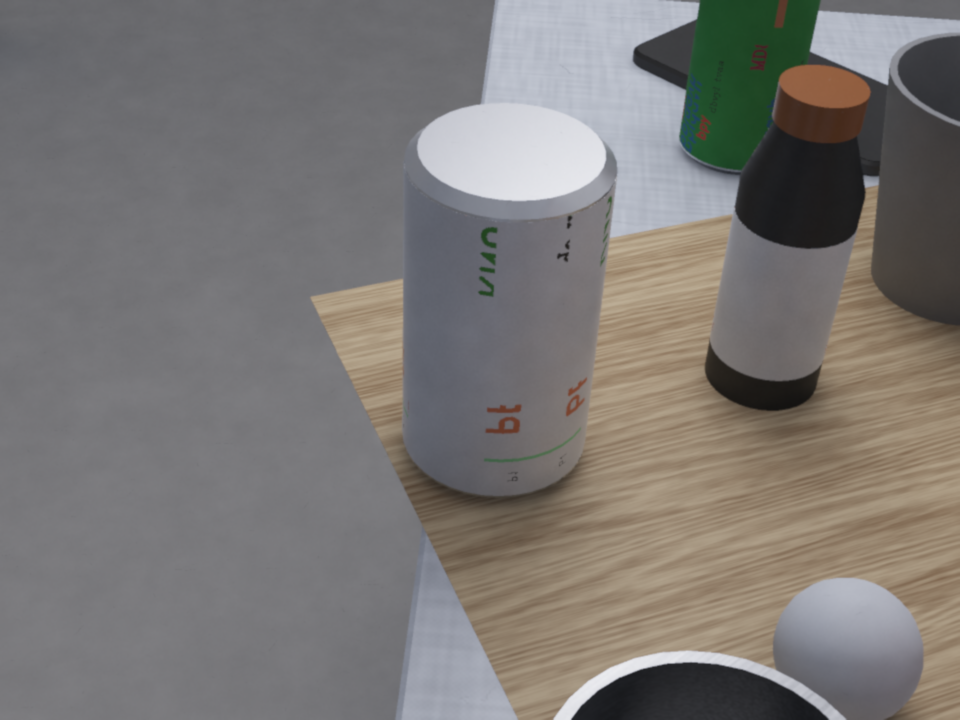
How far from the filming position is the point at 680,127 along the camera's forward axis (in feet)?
2.164

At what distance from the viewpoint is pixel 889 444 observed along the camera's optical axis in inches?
19.81

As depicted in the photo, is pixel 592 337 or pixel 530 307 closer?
pixel 530 307

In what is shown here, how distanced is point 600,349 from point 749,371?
0.063 m

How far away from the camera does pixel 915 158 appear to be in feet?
1.715

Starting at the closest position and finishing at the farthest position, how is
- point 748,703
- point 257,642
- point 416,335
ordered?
point 748,703 → point 416,335 → point 257,642

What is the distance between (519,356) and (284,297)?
4.224 ft

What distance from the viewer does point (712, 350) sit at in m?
0.519

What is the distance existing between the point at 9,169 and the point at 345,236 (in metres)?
0.495

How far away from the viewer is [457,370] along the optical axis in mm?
436

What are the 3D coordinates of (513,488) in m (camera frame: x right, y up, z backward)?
(0.011, -0.044, -0.466)

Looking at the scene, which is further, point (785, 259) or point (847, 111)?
point (785, 259)

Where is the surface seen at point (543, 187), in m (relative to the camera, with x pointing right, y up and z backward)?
(0.019, 0.051, -0.402)

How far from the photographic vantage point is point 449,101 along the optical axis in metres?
2.090

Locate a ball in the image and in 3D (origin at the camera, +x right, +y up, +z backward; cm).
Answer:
(851, 647), at (10.4, -8.0, -38.0)

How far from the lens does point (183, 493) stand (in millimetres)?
1420

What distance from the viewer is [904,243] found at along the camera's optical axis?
1.802 ft

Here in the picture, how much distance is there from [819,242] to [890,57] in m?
0.329
